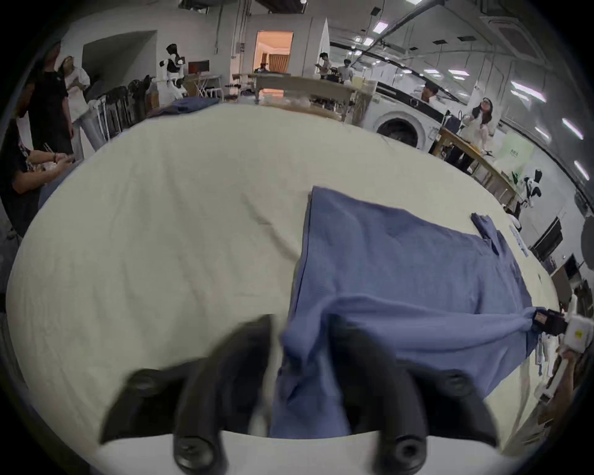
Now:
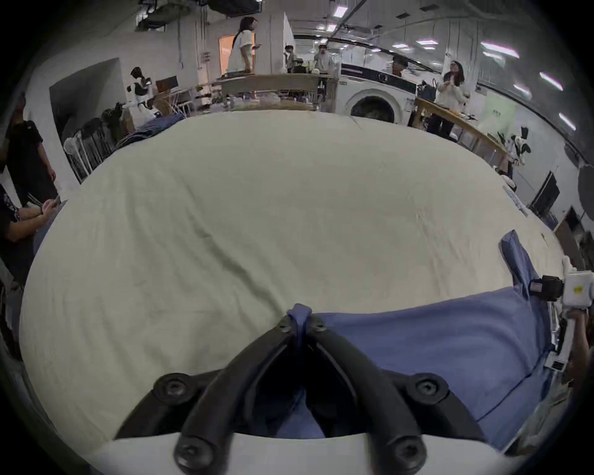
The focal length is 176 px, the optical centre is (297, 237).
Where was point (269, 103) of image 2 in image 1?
[299, 105]
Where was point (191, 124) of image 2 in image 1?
[223, 110]
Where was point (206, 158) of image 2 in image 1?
[250, 146]
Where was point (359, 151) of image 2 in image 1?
[389, 170]
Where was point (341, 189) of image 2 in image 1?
[377, 202]
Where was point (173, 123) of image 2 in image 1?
[209, 105]
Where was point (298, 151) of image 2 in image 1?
[338, 160]
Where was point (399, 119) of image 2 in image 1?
[422, 145]
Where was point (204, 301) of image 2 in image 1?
[257, 281]
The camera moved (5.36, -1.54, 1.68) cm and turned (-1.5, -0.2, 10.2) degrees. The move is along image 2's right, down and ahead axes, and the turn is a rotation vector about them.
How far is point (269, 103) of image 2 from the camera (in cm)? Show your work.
Same point in image 1: (299, 105)
Lens distortion: too large to triangulate
Depth by eye ≈ 133.2 cm
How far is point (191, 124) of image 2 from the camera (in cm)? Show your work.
Same point in image 1: (223, 110)
Lens distortion: too large to triangulate
Depth by eye ≈ 50.4 cm
